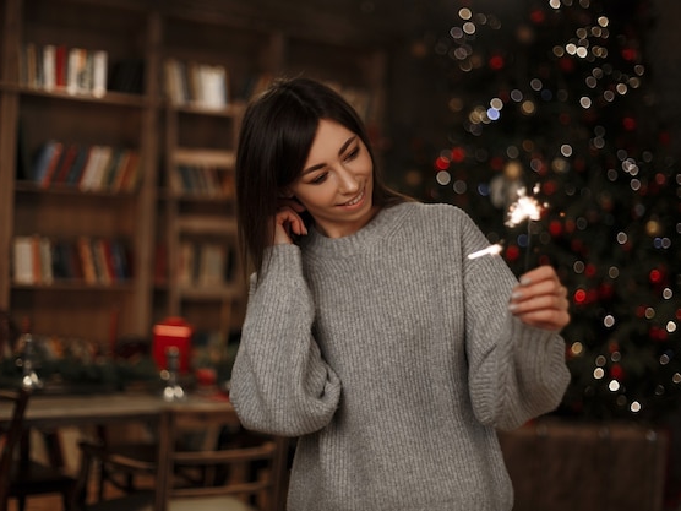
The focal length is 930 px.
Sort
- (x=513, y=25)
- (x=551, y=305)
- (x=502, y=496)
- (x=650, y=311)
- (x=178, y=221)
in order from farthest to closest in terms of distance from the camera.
(x=178, y=221)
(x=513, y=25)
(x=650, y=311)
(x=502, y=496)
(x=551, y=305)

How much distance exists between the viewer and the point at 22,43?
5090 millimetres

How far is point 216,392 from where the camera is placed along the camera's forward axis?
10.9 ft

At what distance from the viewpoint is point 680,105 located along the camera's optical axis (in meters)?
4.07

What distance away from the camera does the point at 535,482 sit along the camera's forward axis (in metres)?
3.43

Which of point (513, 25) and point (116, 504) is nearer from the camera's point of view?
point (116, 504)

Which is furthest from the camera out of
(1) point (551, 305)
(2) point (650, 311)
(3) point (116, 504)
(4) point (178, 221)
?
(4) point (178, 221)

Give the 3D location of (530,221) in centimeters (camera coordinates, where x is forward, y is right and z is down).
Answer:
(121, 25, -4)

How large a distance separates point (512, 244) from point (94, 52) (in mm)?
2700

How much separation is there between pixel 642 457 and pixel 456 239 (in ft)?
8.27

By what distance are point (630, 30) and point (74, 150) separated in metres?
2.92

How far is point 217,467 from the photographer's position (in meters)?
3.24

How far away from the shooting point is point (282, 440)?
8.59 ft

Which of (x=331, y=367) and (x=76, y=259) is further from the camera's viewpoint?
(x=76, y=259)

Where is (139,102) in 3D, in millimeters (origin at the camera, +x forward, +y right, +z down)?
(5195, -1126, -856)

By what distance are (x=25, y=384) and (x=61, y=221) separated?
2410mm

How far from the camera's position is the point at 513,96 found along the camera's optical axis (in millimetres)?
4307

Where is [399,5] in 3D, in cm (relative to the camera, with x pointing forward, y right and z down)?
(591, 38, -159)

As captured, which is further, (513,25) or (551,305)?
(513,25)

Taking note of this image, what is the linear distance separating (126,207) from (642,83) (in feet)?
9.59

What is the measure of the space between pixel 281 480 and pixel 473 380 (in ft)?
4.71

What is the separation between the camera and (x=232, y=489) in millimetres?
2694

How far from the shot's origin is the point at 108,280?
520 cm
